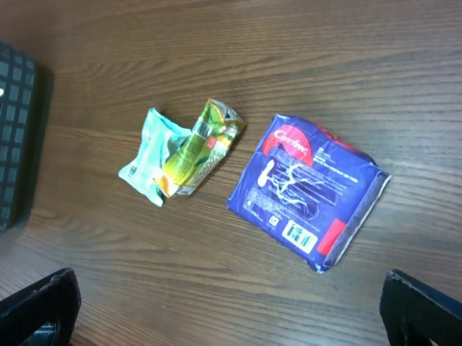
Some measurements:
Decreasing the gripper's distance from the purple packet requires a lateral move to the right.
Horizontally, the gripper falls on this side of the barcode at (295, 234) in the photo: left
